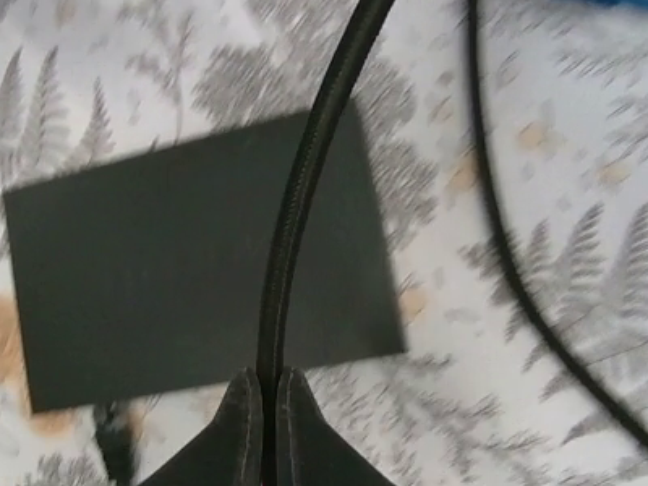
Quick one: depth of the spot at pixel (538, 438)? 9.5 inches.
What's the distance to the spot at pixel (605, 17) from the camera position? 10.3 inches.
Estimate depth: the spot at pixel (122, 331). 9.9 inches.
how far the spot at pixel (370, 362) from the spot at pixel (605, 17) 6.4 inches.
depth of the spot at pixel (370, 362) 10.1 inches.
